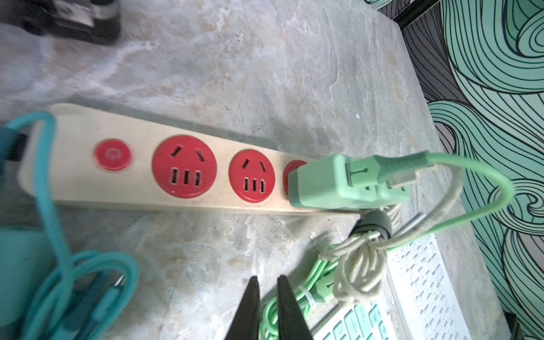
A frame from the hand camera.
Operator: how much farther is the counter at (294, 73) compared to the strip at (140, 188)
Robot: about 134mm
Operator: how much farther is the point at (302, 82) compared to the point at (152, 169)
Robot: about 133mm
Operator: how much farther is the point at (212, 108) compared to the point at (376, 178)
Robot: about 62mm
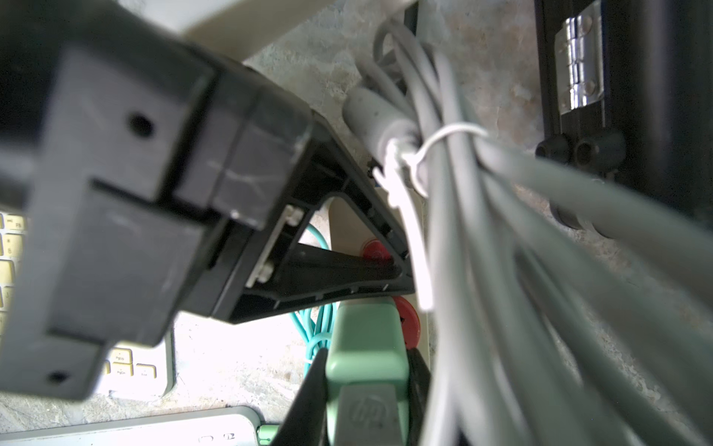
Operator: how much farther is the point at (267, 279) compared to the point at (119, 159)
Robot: about 45mm
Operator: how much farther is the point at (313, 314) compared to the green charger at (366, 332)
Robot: about 59mm
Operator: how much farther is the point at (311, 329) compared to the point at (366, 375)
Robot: about 68mm
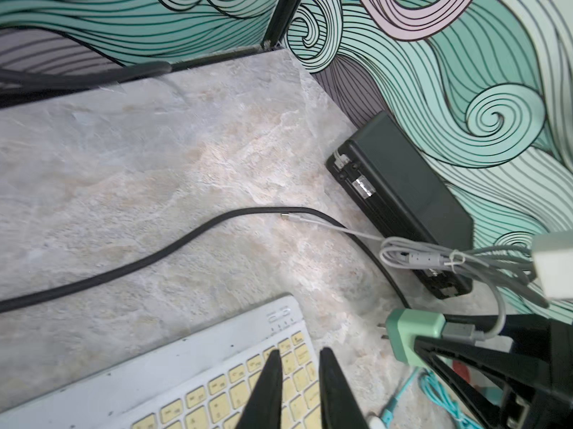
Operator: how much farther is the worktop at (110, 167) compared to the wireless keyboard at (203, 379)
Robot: about 41mm
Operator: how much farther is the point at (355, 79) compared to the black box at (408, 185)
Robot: about 134mm
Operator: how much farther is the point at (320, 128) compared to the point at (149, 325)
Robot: about 259mm
